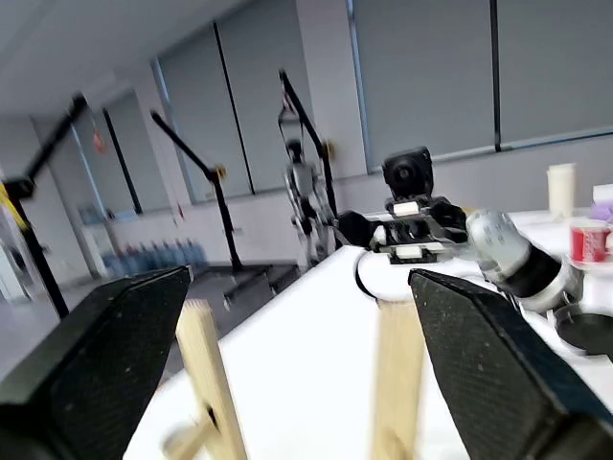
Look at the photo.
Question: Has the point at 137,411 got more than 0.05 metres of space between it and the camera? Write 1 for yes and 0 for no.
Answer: 1

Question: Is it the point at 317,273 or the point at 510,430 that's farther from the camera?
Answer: the point at 317,273

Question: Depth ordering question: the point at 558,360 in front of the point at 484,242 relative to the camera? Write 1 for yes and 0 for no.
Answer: 1

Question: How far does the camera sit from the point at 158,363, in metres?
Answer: 0.08 metres

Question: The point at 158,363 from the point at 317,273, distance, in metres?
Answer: 0.93 metres

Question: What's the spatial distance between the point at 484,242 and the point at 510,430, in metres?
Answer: 0.29 metres

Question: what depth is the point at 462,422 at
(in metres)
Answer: 0.07 metres

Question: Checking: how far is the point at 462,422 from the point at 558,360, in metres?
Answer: 0.03 metres

